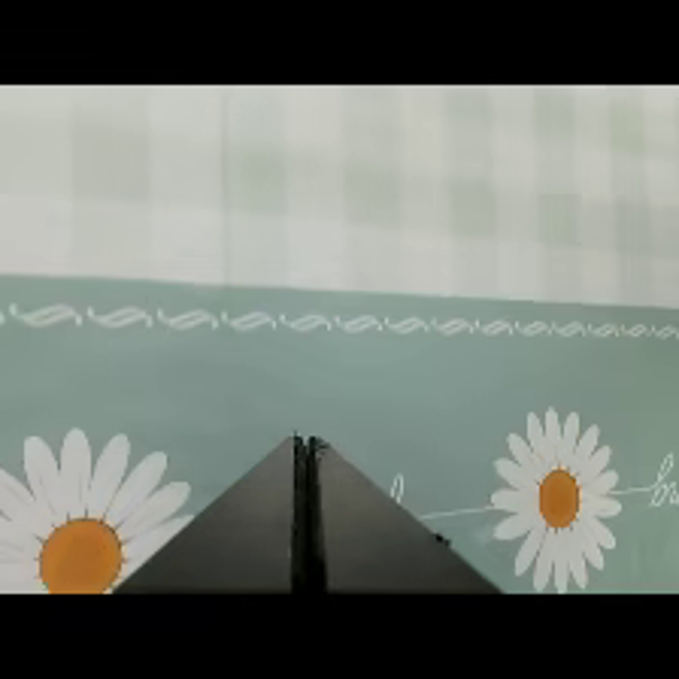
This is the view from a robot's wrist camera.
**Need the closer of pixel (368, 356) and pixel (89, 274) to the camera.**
pixel (89, 274)

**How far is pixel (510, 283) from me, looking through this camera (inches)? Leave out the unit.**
19.2

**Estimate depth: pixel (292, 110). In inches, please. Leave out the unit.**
16.2

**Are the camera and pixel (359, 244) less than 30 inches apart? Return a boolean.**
True

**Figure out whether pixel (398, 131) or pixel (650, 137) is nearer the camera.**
pixel (398, 131)

